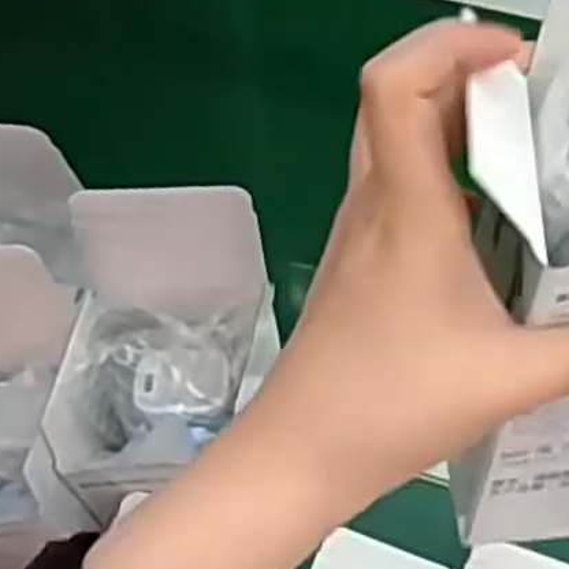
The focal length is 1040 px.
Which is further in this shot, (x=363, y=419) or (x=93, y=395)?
(x=93, y=395)

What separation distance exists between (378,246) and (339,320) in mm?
21

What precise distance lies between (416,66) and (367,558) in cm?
33.2

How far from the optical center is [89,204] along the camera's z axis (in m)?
0.396

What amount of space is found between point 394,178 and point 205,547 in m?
0.102

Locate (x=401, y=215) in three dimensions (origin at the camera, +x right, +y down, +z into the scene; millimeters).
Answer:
(28, -17, 250)

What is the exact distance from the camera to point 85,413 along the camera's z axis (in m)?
0.432

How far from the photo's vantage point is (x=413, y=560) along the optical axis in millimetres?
515

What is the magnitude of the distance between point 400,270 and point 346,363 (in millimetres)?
26

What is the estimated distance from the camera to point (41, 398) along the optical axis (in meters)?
0.419

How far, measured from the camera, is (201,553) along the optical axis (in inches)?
10.34

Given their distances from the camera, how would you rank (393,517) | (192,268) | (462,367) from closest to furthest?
(462,367), (192,268), (393,517)

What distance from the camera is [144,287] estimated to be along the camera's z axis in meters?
0.431

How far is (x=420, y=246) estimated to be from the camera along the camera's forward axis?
9.80 inches

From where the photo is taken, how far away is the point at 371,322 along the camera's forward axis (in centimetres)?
25.2

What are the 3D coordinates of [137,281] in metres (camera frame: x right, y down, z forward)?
(-0.059, -0.002, 0.428)

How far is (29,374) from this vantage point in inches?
16.44

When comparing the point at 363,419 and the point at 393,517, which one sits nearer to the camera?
the point at 363,419

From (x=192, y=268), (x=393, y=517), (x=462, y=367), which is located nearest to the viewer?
(x=462, y=367)

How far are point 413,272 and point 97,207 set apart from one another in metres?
0.180

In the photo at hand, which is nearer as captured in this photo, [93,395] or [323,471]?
[323,471]

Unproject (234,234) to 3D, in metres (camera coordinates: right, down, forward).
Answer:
(-0.019, -0.019, 0.397)

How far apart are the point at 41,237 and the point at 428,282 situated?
266 mm
